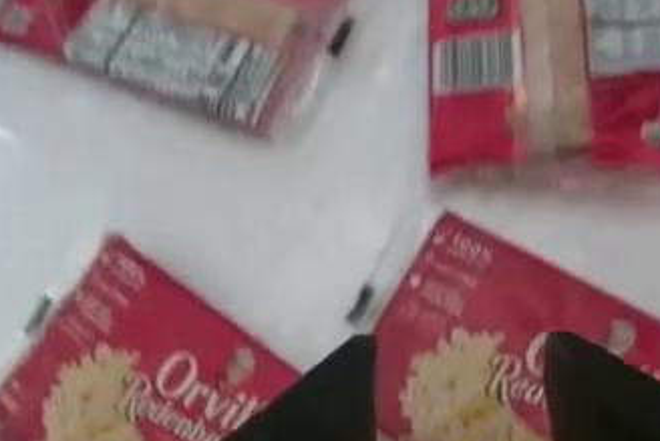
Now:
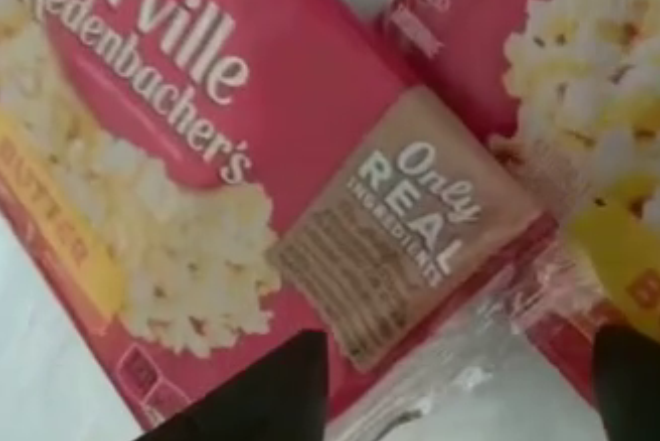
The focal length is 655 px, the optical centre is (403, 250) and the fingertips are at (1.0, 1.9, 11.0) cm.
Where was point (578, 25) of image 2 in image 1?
[430, 384]
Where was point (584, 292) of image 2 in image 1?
out of view
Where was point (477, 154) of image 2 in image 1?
out of view
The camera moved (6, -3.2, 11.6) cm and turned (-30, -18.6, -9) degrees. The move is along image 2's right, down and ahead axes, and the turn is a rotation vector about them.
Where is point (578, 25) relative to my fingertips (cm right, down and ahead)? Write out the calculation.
Same point in image 1: (430, 384)
Lens distortion: small
Corrected for the turn = (430, 384) rotated by (30, 18.6, 9) degrees = (668, 49)
Shift in x = 668 - 578 = 90 px
Pixels from centre = 668 - 403 = 265 px
Depth = (focal length * move right - pixels from centre * move ahead) / shift = (655 * 6 - 265 * 11.6) / 90 = (3930 - 3074) / 90 = 856 / 90 = 9.5 cm
Right of the camera = (x - centre x) * depth / focal length = (578 - 403) * 9.5 / 655 = 2.5 cm
Down from the camera = (y - centre y) * depth / focal length = (25 - 250) * 9.5 / 655 = -3.3 cm
From the fingertips = (right, down, depth) - fingertips = (2.5, -3.3, 9.5) - (1.0, 1.9, 11.0) = (1.5, -5.2, -1.5) cm
Between the fingers? no
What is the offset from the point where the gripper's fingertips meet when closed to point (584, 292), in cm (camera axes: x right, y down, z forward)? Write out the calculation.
Same point in image 1: out of view, so can't triangulate
Estimated depth ~ 10.3 cm
Right of the camera = (x - centre x) * depth / focal length = (584 - 403) * 10.3 / 655 = 2.8 cm
Down from the camera = (y - centre y) * depth / focal length = (292 - 250) * 10.3 / 655 = 0.7 cm
From the fingertips = (right, down, depth) - fingertips = (2.8, 0.7, 10.3) - (1.0, 1.9, 11.0) = (1.8, -1.2, -0.7) cm
Between the fingers? maybe
